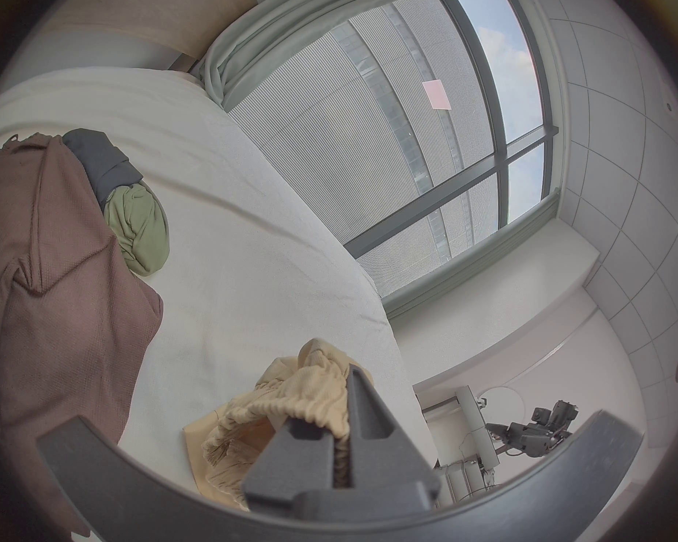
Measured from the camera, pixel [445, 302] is 6 feet away.
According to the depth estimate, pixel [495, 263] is 6 feet from the camera.
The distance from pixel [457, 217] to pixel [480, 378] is 6 feet.
